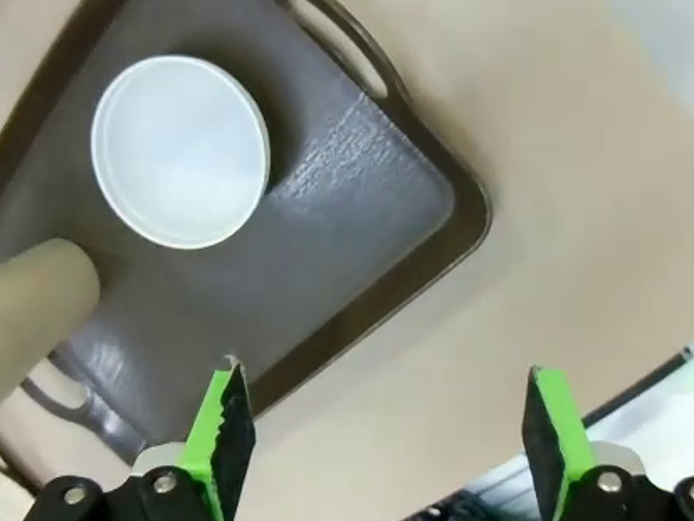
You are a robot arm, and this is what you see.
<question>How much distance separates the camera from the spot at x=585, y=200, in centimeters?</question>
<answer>35.9 cm.</answer>
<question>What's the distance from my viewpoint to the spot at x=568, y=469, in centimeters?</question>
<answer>10.5 cm.</answer>
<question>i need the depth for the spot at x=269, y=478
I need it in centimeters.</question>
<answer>50.9 cm.</answer>
